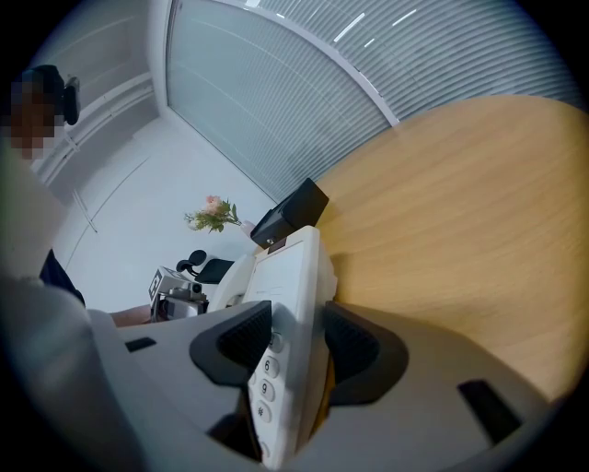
- distance camera to the surface at (391,136): 341 millimetres
- the surface at (209,192) depth value: 1137 millimetres
- greater camera distance (the surface at (332,213), the surface at (175,160)): The surface at (175,160)
- the surface at (389,168) distance from viewpoint: 231 millimetres
- sensor-to-surface at (303,199) distance: 304 millimetres
- the surface at (391,136) ↔ the surface at (389,168) distance: 244 millimetres
- the surface at (229,126) distance to camera: 821 millimetres
